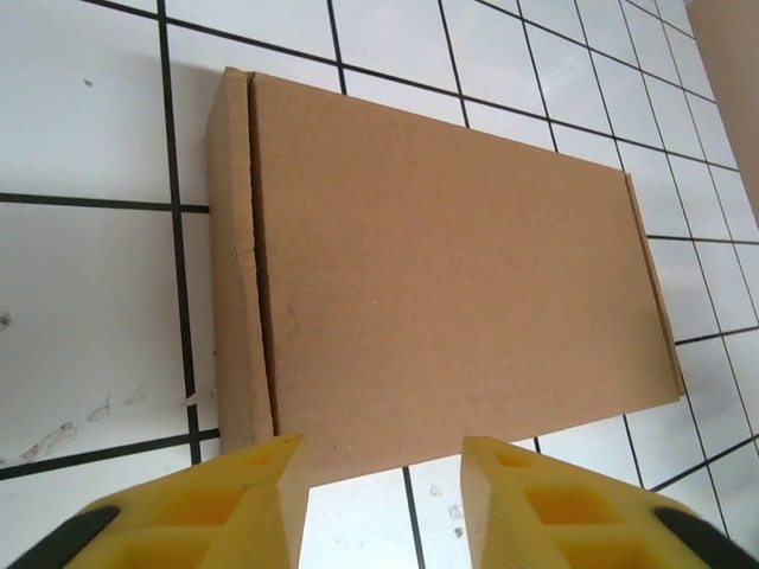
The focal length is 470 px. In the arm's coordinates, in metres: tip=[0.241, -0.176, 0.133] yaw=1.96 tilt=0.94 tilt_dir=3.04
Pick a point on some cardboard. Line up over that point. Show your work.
Cardboard: at (448, 283)
Spot straight below the gripper: (216, 452)
Gap right in the image ≈ 0.084 m
Gap up in the image ≈ 0.075 m
Image right, in the arm's axes = (cos(yaw), sin(yaw)) = (cos(1.96), sin(1.96)) = (-0.379, 0.925)
Image up, in the arm's axes = (-sin(yaw), cos(yaw)) = (-0.925, -0.379)
Move = gap right × image right + gap up × image up = 0.084 × (-0.379, 0.925) + 0.075 × (-0.925, -0.379) = (-0.101, 0.049) m
Target = tip + move = (0.241, -0.176) + (-0.101, 0.049) = (0.140, -0.127) m
Length of the move = √((-0.101)² + 0.049²) = 0.112 m
Already lined up (within 0.02 m)? 0.112 ≥ 0.02, so no
